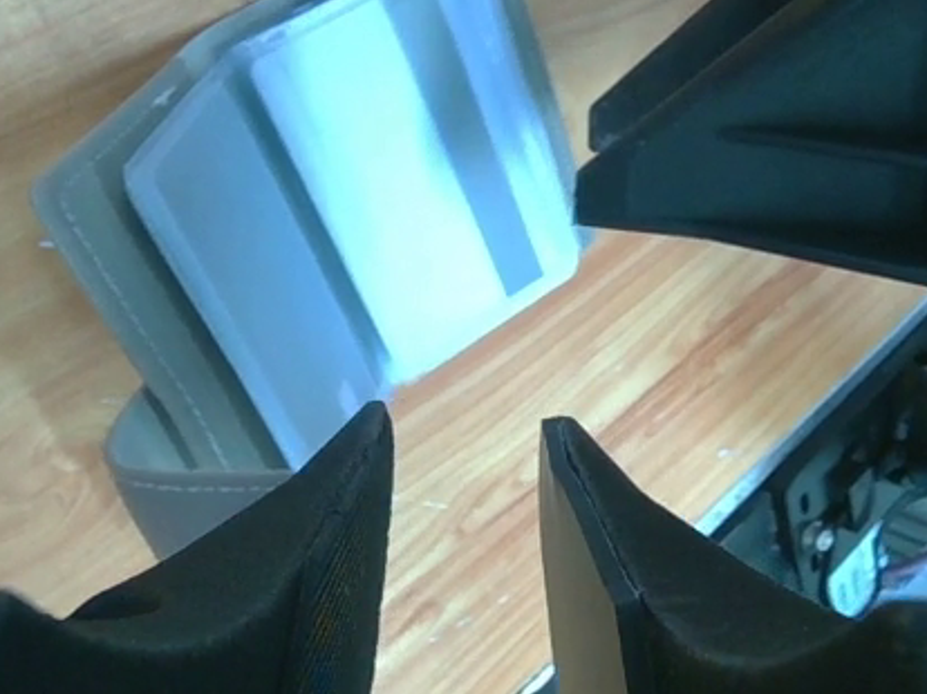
the stitched grey holder at (218, 233) width estimate: 9.6 cm.
the stitched grey holder at (218, 233) depth from viewpoint: 21.5 cm.
